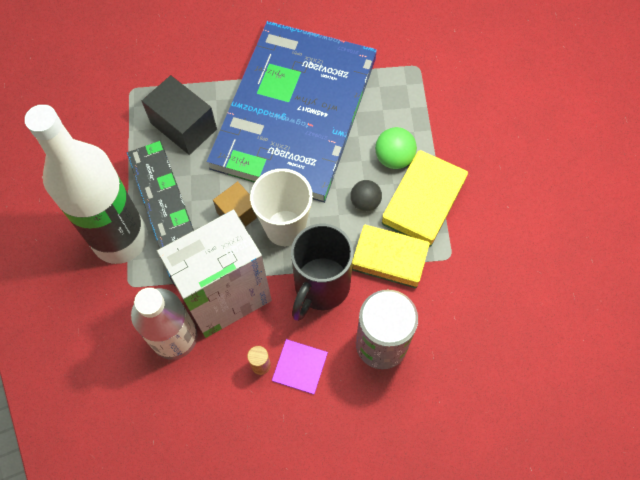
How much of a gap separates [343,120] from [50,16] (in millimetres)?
493

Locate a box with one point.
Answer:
(160,194)

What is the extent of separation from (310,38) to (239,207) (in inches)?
11.73

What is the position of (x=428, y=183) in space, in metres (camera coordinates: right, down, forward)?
(0.146, -0.076, 1.000)

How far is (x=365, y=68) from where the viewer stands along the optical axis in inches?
42.43

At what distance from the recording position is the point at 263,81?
1.071 meters

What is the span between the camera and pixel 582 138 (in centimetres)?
105.8

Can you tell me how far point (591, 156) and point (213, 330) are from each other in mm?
575

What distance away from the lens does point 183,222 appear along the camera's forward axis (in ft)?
3.182

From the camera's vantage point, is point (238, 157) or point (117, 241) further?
point (238, 157)

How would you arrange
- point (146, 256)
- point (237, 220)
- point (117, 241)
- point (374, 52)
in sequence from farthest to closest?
point (374, 52) > point (146, 256) > point (117, 241) > point (237, 220)

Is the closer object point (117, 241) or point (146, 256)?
point (117, 241)

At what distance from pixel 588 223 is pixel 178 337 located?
562mm

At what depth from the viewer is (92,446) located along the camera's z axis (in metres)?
0.900

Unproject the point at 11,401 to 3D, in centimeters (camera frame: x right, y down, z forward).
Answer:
(-38.1, 20.0, 92.2)

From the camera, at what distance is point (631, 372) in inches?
36.59

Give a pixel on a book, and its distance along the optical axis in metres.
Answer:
(293, 107), 1.053 metres

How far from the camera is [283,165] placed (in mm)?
1018

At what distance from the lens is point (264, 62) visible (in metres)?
1.083
